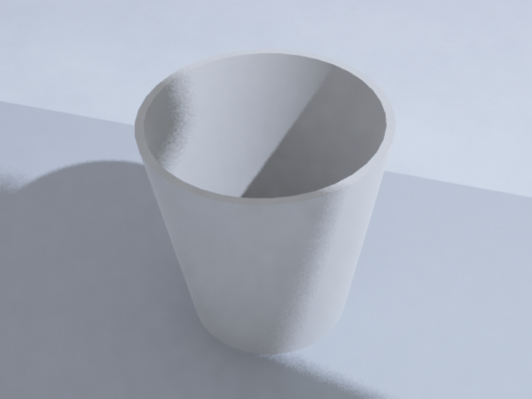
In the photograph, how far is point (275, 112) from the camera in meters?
0.32

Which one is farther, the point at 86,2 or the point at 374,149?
the point at 86,2

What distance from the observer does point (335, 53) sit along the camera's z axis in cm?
47.4

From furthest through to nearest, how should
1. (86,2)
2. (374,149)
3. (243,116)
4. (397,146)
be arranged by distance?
(86,2)
(397,146)
(243,116)
(374,149)

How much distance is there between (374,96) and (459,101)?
15.9cm

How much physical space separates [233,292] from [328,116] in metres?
0.08

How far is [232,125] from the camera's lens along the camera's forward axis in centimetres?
32.5

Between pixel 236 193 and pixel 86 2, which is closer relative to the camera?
pixel 236 193

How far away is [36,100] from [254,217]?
233mm

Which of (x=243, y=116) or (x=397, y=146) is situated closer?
(x=243, y=116)

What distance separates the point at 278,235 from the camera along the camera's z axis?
260mm

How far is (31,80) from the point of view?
461 millimetres

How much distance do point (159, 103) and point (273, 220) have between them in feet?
0.23

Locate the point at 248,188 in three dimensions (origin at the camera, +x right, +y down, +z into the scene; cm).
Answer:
(-0.7, -0.5, 34.2)

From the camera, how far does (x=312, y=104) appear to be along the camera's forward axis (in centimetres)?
31.8

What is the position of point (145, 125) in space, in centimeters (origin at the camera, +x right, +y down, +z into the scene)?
(-4.1, -2.5, 28.2)

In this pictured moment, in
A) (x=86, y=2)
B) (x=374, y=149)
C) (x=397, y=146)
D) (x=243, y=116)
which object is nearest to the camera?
(x=374, y=149)

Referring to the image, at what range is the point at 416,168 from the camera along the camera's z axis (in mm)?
397

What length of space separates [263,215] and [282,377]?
0.08m

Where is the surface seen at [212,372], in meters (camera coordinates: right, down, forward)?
(-0.020, 0.064, 0.311)

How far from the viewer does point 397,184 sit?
0.39 m

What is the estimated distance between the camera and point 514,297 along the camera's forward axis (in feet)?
1.10

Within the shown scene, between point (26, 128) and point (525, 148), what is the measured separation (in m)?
0.25
